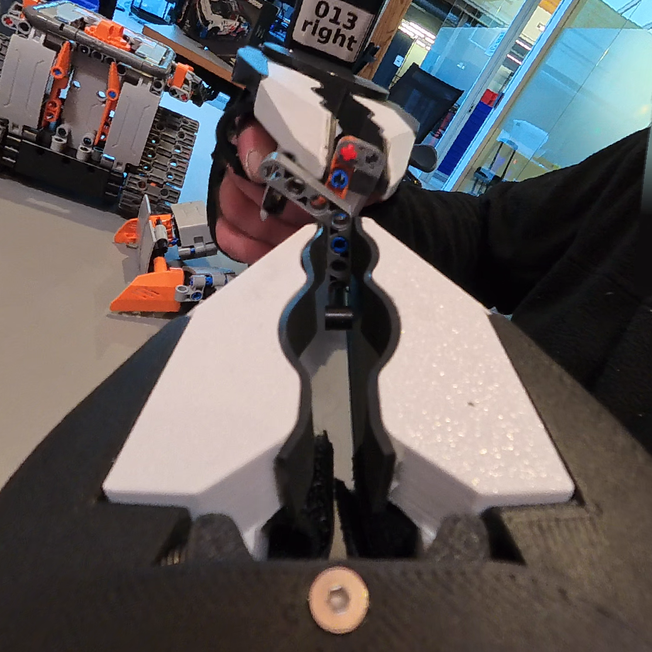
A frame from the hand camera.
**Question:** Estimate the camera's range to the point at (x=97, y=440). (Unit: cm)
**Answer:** 7 centimetres

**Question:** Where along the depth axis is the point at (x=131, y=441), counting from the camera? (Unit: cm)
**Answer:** 7 centimetres

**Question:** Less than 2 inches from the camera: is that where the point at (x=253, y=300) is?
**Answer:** no

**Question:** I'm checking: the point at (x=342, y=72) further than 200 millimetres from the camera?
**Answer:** yes

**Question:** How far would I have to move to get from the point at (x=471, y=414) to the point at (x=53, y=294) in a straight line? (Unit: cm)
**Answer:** 26 centimetres

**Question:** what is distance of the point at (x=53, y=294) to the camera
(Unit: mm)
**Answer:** 270 millimetres

